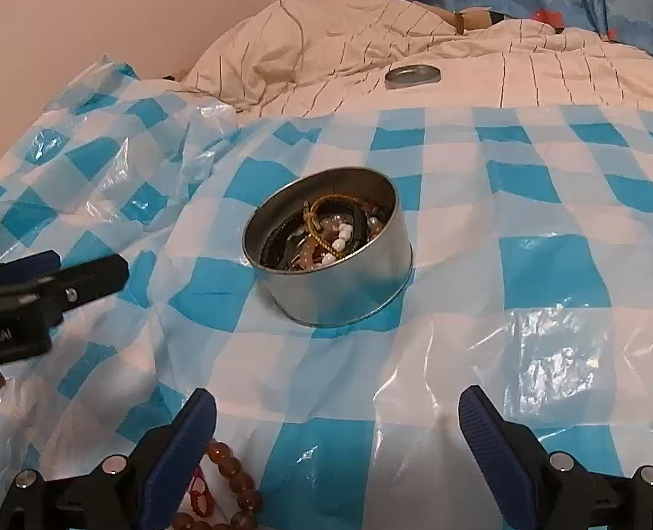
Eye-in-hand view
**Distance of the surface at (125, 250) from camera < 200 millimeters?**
No

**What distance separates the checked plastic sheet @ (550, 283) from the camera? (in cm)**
14.9 centimeters

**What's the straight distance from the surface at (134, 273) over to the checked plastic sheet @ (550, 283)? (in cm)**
32.6 centimeters

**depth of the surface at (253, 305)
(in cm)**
23.2 centimeters

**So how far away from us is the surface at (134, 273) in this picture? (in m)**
0.292 meters

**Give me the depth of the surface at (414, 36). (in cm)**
72.2 centimeters

